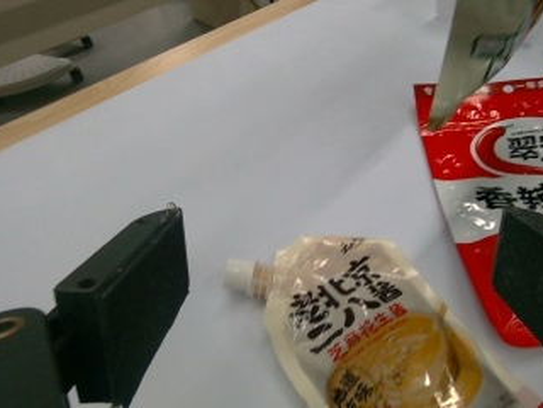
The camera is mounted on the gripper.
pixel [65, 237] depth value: 28cm
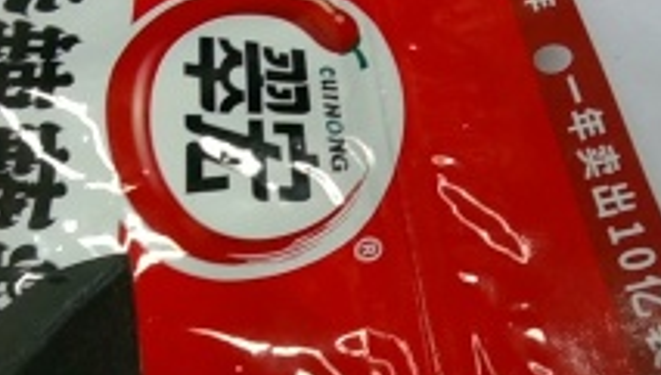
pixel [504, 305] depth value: 12cm
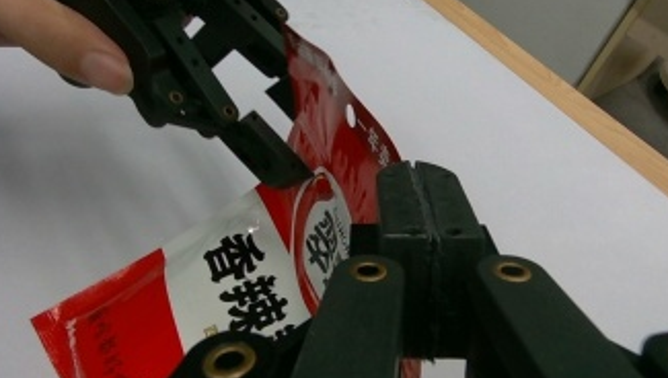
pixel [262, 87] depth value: 38cm
